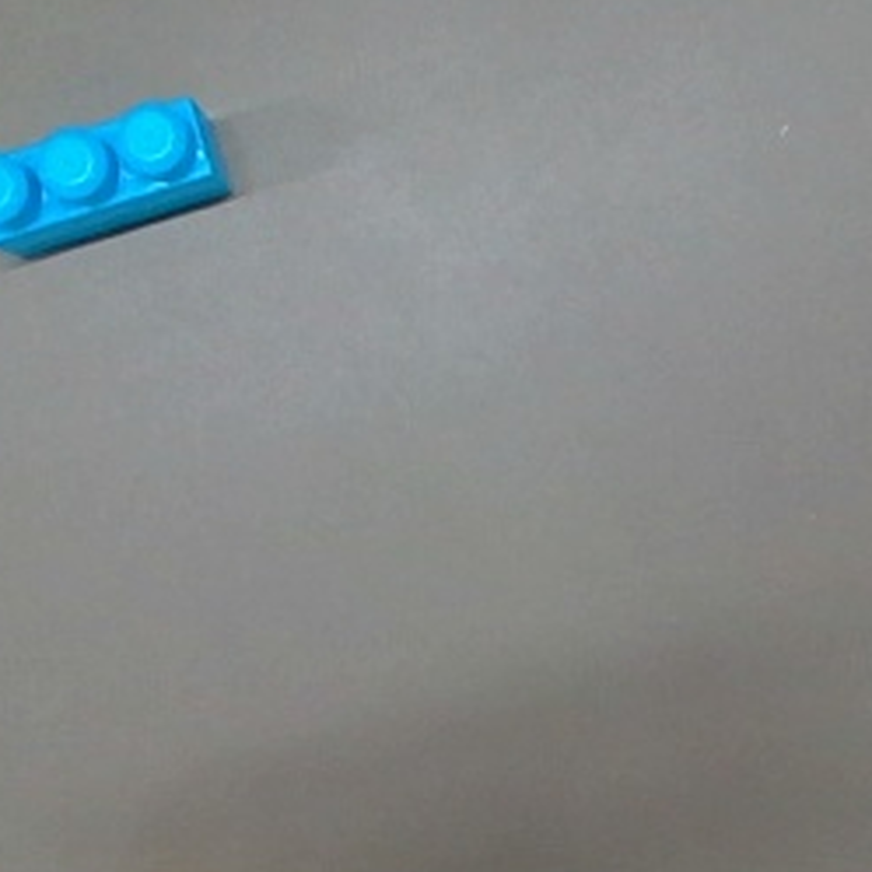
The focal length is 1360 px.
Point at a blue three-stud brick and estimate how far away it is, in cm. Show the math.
Pixel: (89, 183)
Endpoints: (75, 128), (108, 231)
Span in the image = sqrt((108 - 75)**2 + (231 - 128)**2) = 108 px
Real span ~ 4.2 cm
Depth = focal length * real span / span in the image = 1360 * 4.2 / 108 = 52.9 cm
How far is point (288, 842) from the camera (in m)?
0.58
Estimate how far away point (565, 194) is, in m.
0.56
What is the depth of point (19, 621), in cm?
57.4
